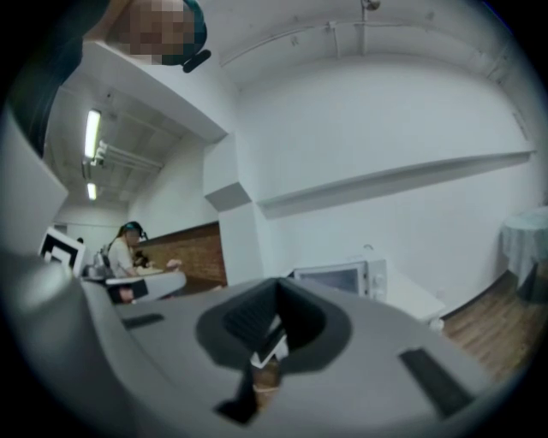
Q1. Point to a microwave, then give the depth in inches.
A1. [338, 278], 20 inches

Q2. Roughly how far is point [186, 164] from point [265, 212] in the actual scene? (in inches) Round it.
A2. Best guess: 62 inches.

